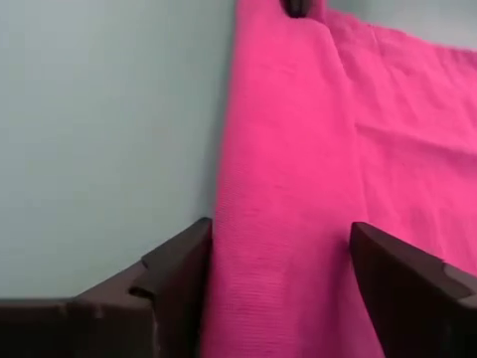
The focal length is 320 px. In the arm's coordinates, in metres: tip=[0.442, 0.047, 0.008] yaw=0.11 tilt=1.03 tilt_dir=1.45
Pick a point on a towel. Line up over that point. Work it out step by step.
Towel: at (377, 137)
Spot straight below the gripper: (282, 235)
Offset right in the picture ≈ 0.055 m
Offset up in the picture ≈ 0.062 m
Picture right, in the arm's axes = (cos(yaw), sin(yaw)) = (cos(0.11), sin(0.11)) = (0.994, 0.110)
Picture up, in the arm's axes = (-sin(yaw), cos(yaw)) = (-0.110, 0.994)
Move = offset right × picture right + offset up × picture up = 0.055 × (0.994, 0.110) + 0.062 × (-0.110, 0.994) = (0.048, 0.068) m
New position = tip + move = (0.442, 0.047) + (0.048, 0.068) = (0.490, 0.115) m
Length of the move = √(0.048² + 0.068²) = 0.083 m
Lined up already (within 0.02 m)? 0.083 ≥ 0.02, so no
